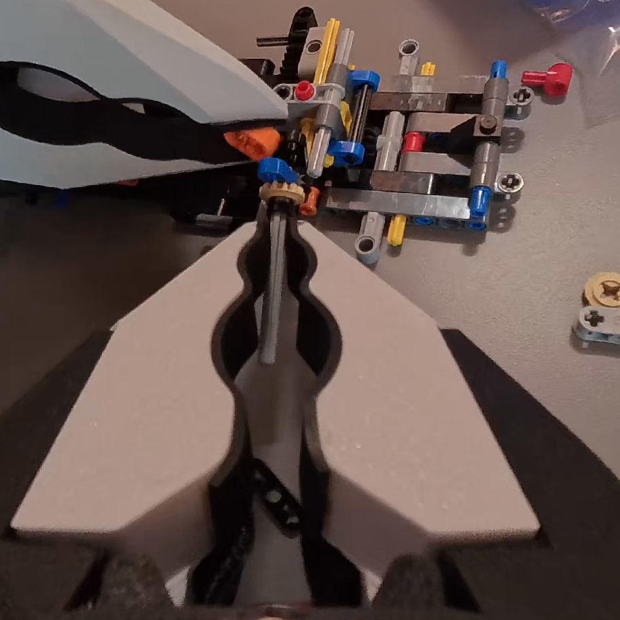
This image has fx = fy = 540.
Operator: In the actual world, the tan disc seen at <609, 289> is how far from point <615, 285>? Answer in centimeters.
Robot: About 0.2 cm apart.
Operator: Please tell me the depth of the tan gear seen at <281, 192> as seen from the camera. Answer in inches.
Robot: Its depth is about 5.7 in.
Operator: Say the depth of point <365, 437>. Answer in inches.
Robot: About 3.0 in from the camera.
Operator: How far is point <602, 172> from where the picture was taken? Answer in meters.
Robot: Maybe 0.176 m.
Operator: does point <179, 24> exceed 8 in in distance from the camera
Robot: Nope.
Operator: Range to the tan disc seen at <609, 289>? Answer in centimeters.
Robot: Approximately 16.0 cm.
